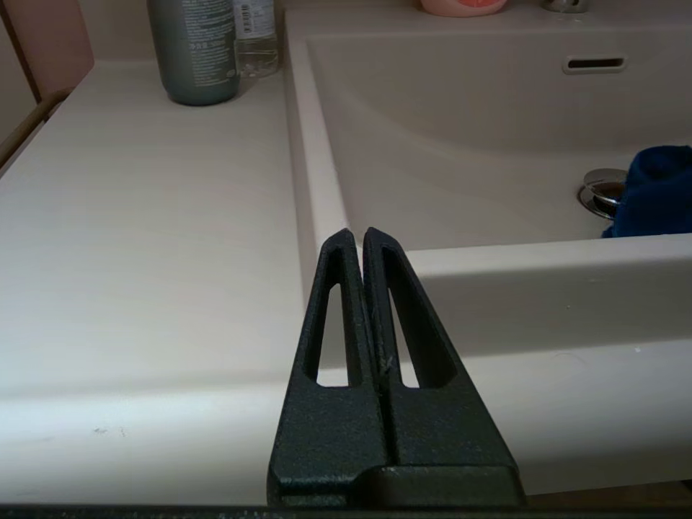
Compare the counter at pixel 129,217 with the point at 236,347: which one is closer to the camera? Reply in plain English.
It looks like the point at 236,347 is nearer.
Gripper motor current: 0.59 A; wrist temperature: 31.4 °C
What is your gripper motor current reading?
0.59 A
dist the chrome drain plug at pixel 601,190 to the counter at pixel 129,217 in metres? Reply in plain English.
I get 0.414 m.
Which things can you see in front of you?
Two bottles, a sink, a metal drain, blue cloth, a pinkish object
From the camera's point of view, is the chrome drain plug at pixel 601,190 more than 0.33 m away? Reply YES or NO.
YES
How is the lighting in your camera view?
Rather dim and uneven, brighter on the counter
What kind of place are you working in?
I'm at a pale sink with a smooth counter beside it.
